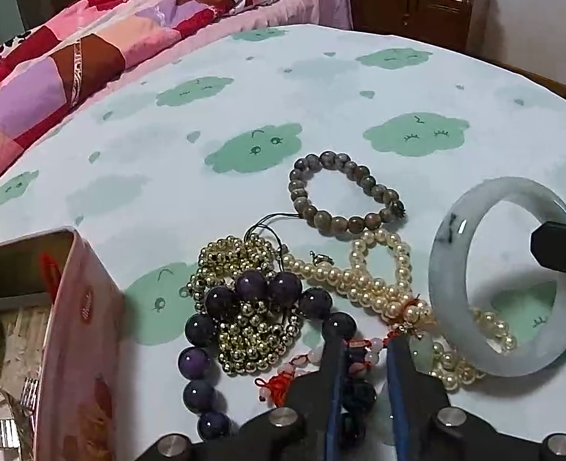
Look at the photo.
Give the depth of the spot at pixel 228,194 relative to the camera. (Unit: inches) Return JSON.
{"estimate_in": 8.3}

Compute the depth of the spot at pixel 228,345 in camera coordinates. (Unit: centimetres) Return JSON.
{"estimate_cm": 14.1}

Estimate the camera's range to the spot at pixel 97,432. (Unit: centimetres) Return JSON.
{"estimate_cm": 11.5}

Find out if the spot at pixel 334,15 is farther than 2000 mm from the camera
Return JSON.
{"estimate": false}

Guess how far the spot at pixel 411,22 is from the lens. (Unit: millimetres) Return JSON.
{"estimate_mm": 1247}

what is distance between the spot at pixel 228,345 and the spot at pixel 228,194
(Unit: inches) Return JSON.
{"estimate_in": 3.8}

